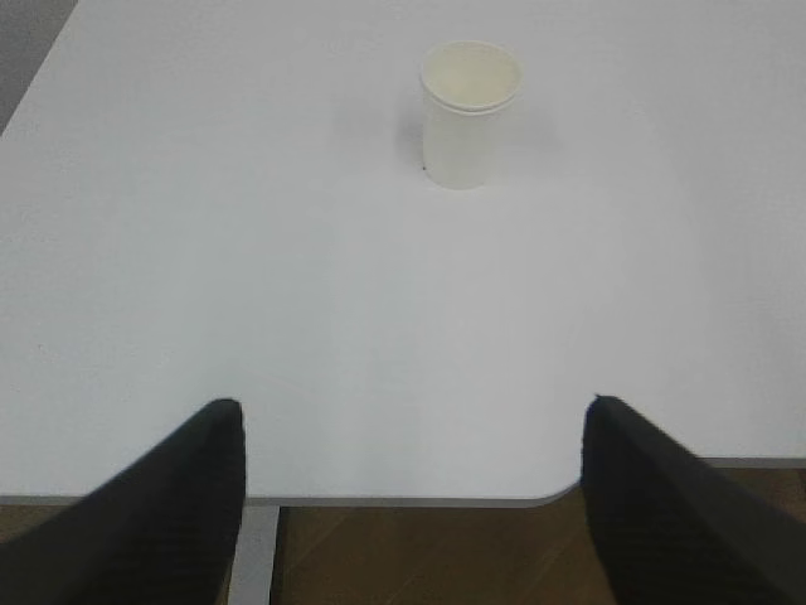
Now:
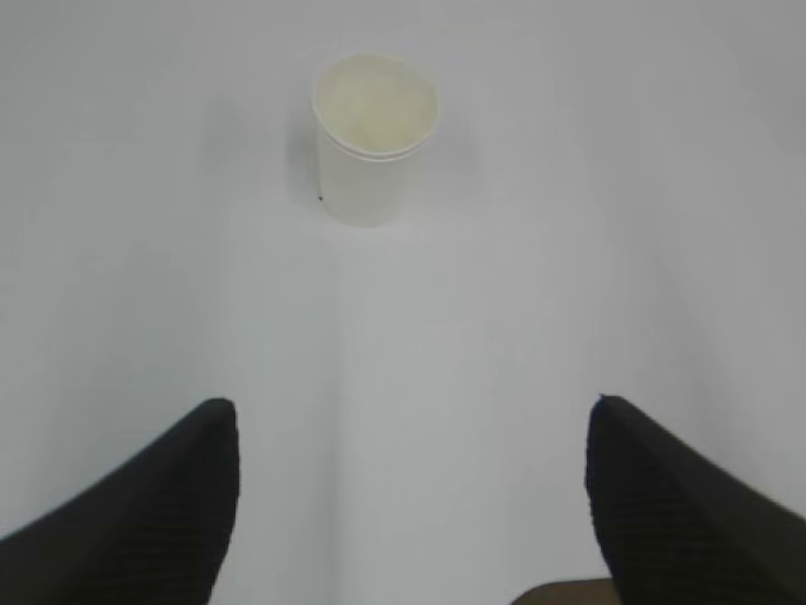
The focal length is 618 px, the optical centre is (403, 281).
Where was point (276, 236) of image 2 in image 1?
[388, 195]
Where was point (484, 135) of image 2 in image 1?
[561, 119]
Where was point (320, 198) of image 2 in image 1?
[424, 168]
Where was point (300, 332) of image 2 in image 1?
[409, 262]
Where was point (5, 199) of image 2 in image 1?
[187, 171]
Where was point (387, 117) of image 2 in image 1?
[478, 94]
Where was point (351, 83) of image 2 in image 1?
[449, 66]
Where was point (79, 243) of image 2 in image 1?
[240, 200]
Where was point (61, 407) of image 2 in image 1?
[229, 309]
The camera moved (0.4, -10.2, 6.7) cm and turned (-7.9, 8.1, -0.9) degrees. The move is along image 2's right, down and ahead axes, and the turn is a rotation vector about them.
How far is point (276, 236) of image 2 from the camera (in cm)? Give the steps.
Match in image 1: (388, 195)
Lens distortion: small
With the camera's turn undone = (388, 195) rotated by (7.9, -8.1, 0.9) degrees = (300, 103)
Shift in y = 103 - 236 = -133 px
Pixels from centre = 103 - 281 = -178 px
Depth = (focal length * move down - pixels from centre * move ahead) / shift = (618 * (-10.2) - (-178) * 6.7) / (-133) = (-6303.6 - (-1192.6)) / (-133) = -5111 / (-133) = 38.4 cm
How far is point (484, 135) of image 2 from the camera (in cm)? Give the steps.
Match in image 1: (561, 119)
Lens distortion: small
With the camera's turn undone = (561, 119) rotated by (7.9, -8.1, 0.9) degrees = (479, 31)
Shift in y = 31 - 135 = -104 px
Pixels from centre = 31 - 281 = -250 px
Depth = (focal length * move down - pixels from centre * move ahead) / shift = (618 * (-10.2) - (-250) * 6.7) / (-104) = (-6303.6 - (-1675)) / (-104) = -4628.6 / (-104) = 44.5 cm
